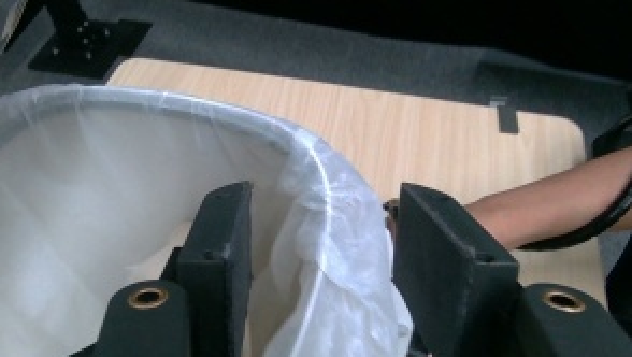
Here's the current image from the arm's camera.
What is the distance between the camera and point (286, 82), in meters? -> The depth is 0.620 m.
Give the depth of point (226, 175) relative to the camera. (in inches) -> 11.3 in from the camera.
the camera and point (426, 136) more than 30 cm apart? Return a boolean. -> True
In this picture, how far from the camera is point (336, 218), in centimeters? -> Roughly 21.2 cm.
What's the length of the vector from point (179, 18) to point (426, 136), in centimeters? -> Estimated: 135.3 cm.
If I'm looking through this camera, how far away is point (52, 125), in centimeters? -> Its depth is about 26.5 cm.
